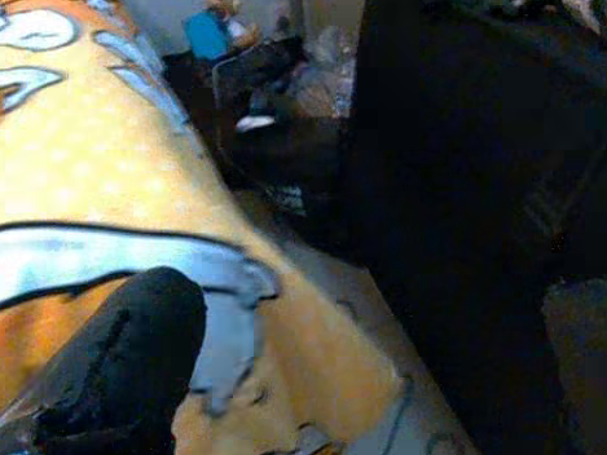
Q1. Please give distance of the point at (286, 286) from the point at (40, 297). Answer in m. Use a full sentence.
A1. In the real scene, the point at (286, 286) and the point at (40, 297) are separated by 0.178 metres, point to point.

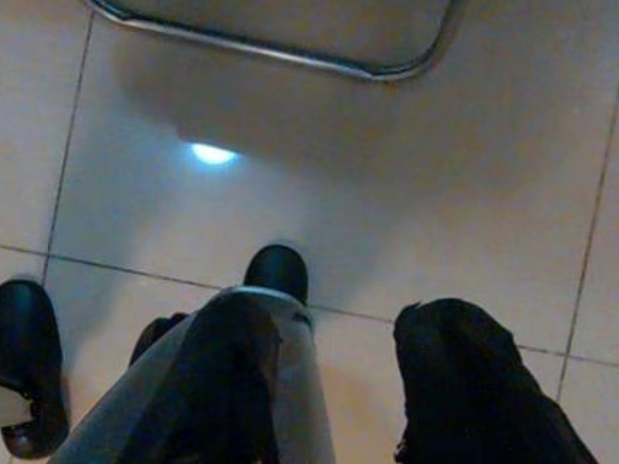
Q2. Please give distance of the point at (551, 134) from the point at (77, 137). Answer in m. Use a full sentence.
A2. In the real scene, the point at (551, 134) and the point at (77, 137) are separated by 0.495 metres, point to point.

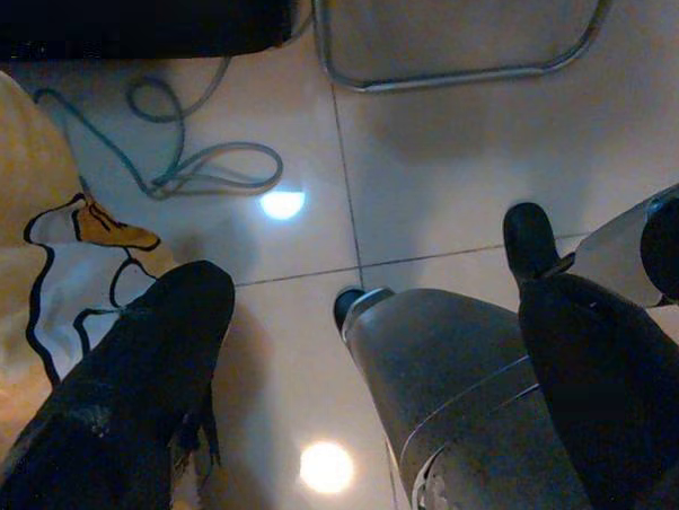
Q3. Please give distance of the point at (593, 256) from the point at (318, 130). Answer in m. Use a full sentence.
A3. In the real scene, the point at (593, 256) and the point at (318, 130) are separated by 0.388 metres, point to point.

